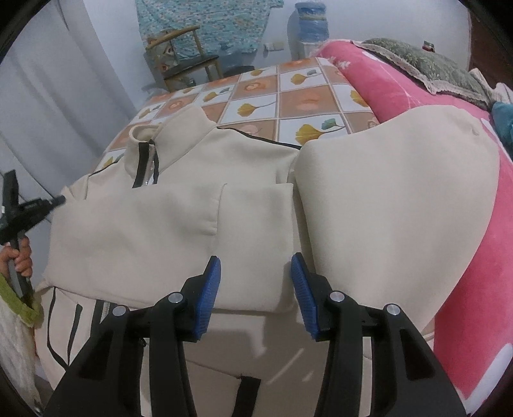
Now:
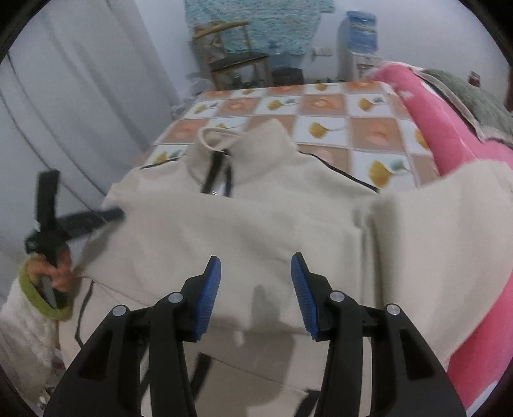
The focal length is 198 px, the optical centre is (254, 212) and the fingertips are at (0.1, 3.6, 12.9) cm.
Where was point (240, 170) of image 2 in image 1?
[165, 156]
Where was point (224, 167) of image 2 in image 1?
[151, 157]
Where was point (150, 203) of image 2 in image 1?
[95, 204]
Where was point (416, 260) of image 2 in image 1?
[347, 206]
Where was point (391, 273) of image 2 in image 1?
[316, 222]
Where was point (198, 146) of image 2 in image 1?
[129, 142]
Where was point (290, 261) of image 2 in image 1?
[214, 233]
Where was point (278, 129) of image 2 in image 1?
[197, 111]
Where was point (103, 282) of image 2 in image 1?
[62, 286]
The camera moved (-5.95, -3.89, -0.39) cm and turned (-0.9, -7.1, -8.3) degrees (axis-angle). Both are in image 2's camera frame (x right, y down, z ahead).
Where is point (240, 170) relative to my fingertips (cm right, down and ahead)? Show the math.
In image 1: (165, 156)
Lens distortion: too large to triangulate
Depth: about 25.4 cm
Right of the camera = (x - centre x) * depth / focal length = (240 - 254) * 25.4 / 198 = -1.8 cm
Down from the camera = (y - centre y) * depth / focal length = (170 - 212) * 25.4 / 198 = -5.4 cm
Offset = (right, down, depth) - fingertips = (-1.8, -5.4, 25.4) - (0.1, 3.6, 12.9) = (-1.9, -9.0, 12.5) cm
Between the fingers? no
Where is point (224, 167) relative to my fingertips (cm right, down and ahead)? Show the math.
In image 1: (151, 157)
Lens distortion: too large to triangulate
Depth: about 26.1 cm
Right of the camera: about -4.1 cm
Down from the camera: about -6.1 cm
Offset = (right, down, depth) - fingertips = (-4.1, -6.1, 26.1) - (0.1, 3.6, 12.9) = (-4.2, -9.7, 13.2) cm
Between the fingers? no
